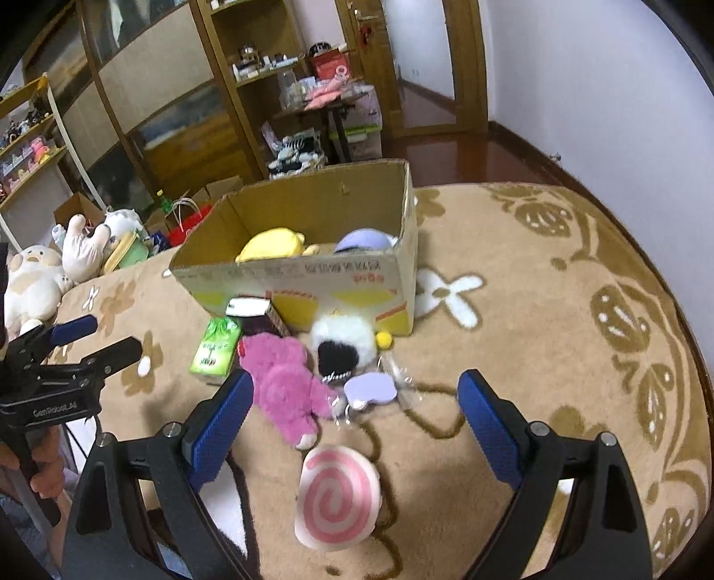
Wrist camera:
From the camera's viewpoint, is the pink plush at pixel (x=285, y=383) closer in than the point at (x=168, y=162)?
yep
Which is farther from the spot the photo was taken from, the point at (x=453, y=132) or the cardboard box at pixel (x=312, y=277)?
the point at (x=453, y=132)
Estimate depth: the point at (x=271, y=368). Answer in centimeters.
22.7cm
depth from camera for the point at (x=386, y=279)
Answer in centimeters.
19.9cm
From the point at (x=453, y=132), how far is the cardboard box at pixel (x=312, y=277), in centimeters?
203.3cm
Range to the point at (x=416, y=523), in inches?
6.1in
